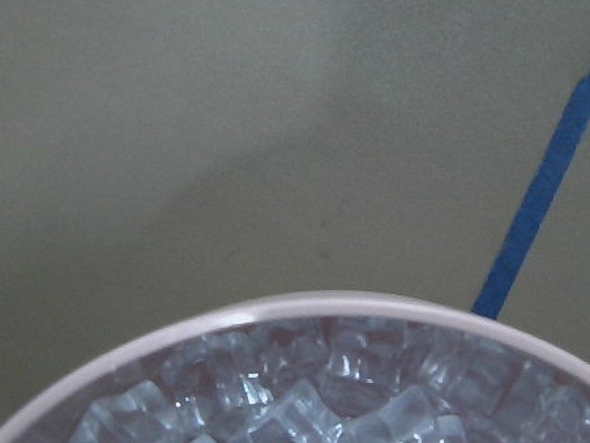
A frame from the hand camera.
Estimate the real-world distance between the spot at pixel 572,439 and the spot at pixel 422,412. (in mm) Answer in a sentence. I'd say 40 mm.
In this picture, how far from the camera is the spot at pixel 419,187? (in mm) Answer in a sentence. I'd say 212 mm.
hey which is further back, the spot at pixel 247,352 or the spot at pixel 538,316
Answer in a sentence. I'd go with the spot at pixel 538,316.
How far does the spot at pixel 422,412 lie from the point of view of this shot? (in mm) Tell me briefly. About 169 mm from the camera.
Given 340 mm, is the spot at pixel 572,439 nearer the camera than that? yes
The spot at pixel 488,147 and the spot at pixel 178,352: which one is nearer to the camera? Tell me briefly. The spot at pixel 178,352, by the look of it.
